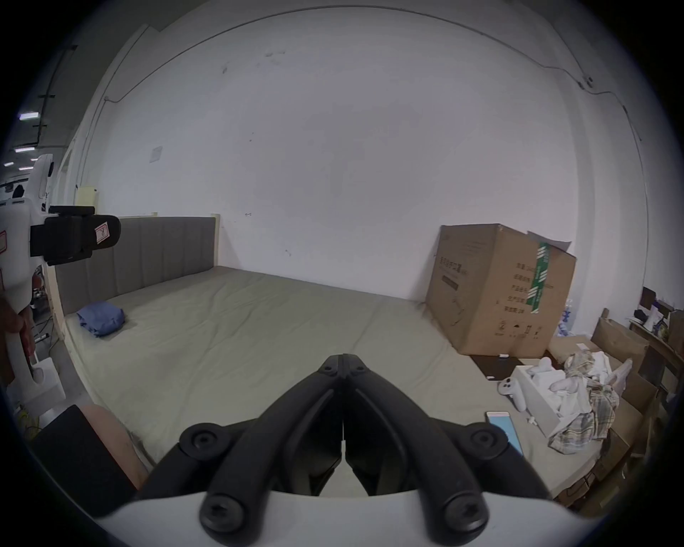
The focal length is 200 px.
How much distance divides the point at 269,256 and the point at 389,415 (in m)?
1.361

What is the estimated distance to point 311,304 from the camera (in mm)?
930

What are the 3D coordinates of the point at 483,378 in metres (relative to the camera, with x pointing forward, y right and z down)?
(0.500, 0.468, 0.343)

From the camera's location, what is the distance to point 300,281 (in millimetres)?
1255

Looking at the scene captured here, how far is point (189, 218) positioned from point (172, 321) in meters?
0.762

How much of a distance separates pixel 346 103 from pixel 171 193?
1639mm

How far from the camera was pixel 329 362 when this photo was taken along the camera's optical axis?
98 mm

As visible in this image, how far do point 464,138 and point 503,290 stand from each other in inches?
41.43

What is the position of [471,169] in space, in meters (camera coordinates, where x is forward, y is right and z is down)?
(1.021, 0.839, -0.674)

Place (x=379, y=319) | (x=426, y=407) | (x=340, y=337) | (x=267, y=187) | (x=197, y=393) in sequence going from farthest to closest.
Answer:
(x=267, y=187)
(x=379, y=319)
(x=340, y=337)
(x=426, y=407)
(x=197, y=393)

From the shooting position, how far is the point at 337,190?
3.836ft

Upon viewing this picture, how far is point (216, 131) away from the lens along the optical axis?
1144 mm

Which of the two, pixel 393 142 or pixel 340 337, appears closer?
pixel 340 337

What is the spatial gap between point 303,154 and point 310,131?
0.561ft

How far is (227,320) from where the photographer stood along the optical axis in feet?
2.118

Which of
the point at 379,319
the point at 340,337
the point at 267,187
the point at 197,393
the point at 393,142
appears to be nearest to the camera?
the point at 197,393

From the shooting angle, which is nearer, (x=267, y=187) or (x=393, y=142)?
(x=393, y=142)

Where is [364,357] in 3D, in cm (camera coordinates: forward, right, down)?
(58.5, 7.0, 25.8)

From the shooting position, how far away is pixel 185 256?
1.010 metres

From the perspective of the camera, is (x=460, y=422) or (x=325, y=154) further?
(x=325, y=154)

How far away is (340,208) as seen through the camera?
3.909 ft

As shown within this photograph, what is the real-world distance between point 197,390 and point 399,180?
1322mm

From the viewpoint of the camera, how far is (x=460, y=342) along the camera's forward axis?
2.198ft
